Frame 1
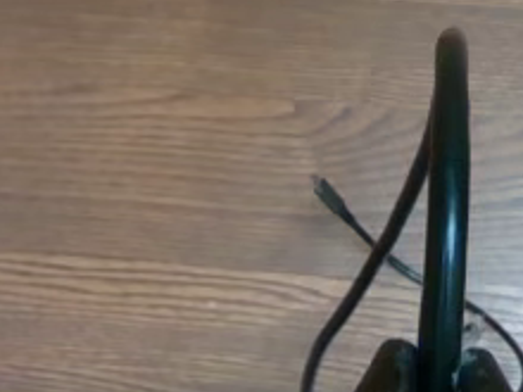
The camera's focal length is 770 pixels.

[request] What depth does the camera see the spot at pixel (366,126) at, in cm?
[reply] 55.0 centimetres.
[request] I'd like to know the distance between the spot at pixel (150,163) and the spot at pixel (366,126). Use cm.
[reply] 15.3 centimetres.
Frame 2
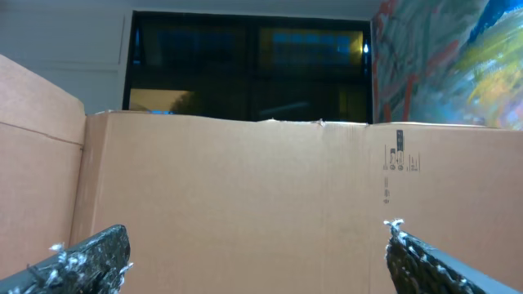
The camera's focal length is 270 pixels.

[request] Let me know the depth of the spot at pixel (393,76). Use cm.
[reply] 217.4 centimetres.
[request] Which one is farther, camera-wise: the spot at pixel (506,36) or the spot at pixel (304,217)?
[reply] The spot at pixel (506,36).
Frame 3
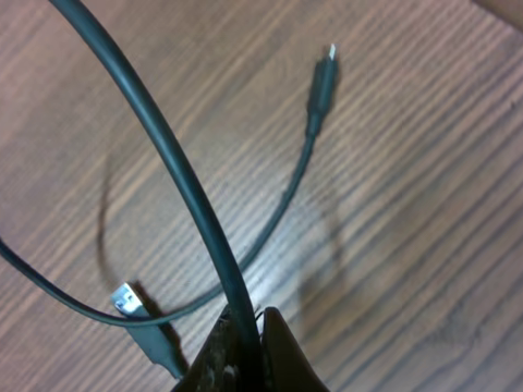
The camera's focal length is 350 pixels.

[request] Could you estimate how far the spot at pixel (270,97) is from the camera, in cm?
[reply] 17.4 centimetres.
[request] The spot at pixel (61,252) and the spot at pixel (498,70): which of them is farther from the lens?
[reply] The spot at pixel (61,252).
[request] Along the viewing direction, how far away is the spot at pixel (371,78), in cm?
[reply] 16.5 centimetres.
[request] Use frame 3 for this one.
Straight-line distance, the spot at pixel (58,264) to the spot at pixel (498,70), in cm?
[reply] 23.3 centimetres.
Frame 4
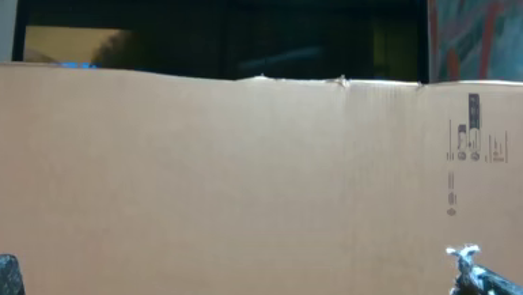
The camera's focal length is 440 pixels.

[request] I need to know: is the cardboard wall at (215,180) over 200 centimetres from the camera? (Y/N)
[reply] N.
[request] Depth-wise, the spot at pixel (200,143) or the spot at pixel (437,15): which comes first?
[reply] The spot at pixel (200,143).
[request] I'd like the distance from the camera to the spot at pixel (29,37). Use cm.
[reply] 252.8 centimetres.
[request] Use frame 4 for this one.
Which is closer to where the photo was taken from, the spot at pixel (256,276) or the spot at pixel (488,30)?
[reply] The spot at pixel (256,276).
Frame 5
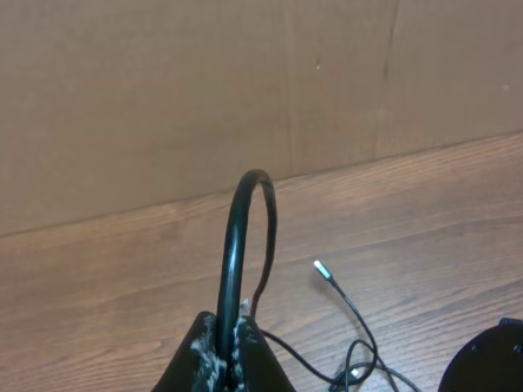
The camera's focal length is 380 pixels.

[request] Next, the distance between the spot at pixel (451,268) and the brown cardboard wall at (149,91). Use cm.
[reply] 50.4 centimetres.
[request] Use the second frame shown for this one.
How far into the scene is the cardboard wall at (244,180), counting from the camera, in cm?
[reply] 79.6 centimetres.
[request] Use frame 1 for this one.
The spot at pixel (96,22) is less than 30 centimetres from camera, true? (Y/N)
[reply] N.
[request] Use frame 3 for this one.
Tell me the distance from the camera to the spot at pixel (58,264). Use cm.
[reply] 18.6 centimetres.
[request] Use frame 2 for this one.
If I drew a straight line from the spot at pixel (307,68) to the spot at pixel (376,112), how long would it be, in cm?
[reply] 79.6 centimetres.
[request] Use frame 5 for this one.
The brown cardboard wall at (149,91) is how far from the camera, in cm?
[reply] 52.8 centimetres.
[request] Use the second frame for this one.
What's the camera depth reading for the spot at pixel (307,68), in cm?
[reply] 268.3 centimetres.
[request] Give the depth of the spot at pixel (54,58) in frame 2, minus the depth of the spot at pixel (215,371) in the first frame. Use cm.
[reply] 199.8 centimetres.
